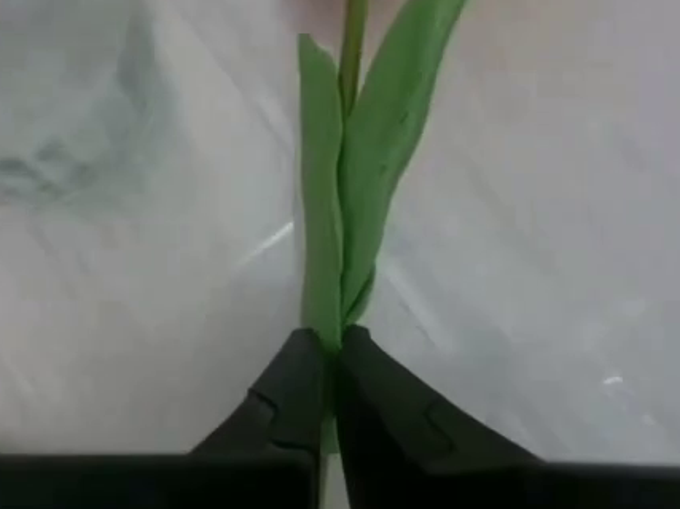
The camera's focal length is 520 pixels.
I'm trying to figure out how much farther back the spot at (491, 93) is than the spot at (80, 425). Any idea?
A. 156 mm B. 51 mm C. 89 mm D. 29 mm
D

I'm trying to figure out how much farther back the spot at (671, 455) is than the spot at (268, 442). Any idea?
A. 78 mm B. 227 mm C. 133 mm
A

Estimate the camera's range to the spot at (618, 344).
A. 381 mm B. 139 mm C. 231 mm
B

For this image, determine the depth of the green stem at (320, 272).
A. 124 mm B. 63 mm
A

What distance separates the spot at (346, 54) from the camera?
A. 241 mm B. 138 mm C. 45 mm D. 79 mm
B

